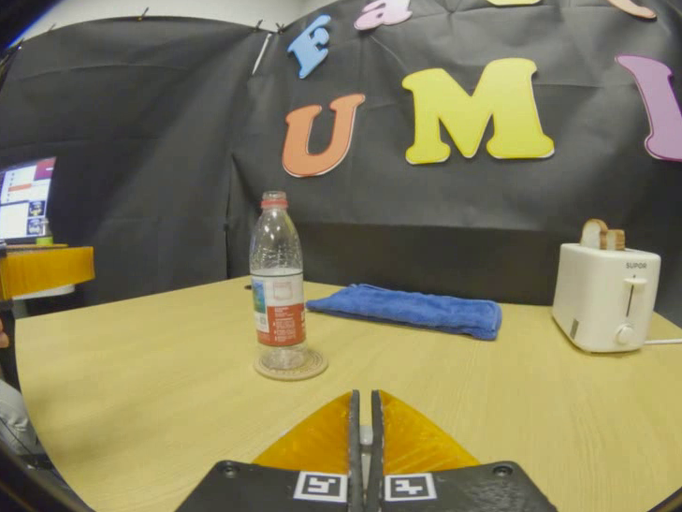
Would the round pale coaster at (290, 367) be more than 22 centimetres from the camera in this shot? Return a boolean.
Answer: True
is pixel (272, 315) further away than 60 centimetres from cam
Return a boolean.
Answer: False
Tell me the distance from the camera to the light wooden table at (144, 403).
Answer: 21.0 centimetres from the camera.
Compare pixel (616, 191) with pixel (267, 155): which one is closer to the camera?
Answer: Pixel (616, 191) is closest.
